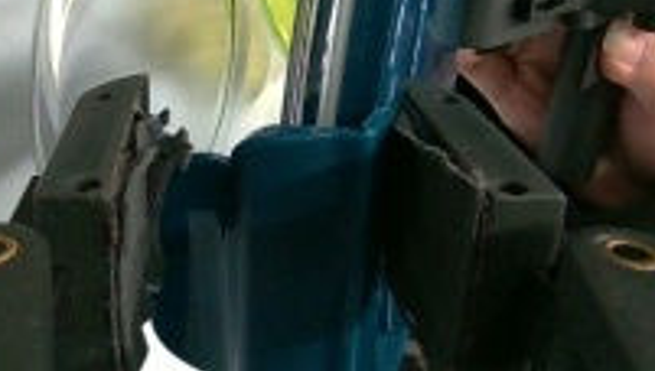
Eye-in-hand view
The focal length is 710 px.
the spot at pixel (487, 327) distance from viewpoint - 8.2 centimetres.
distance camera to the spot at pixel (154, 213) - 9.5 centimetres.
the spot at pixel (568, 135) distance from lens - 29.2 centimetres.
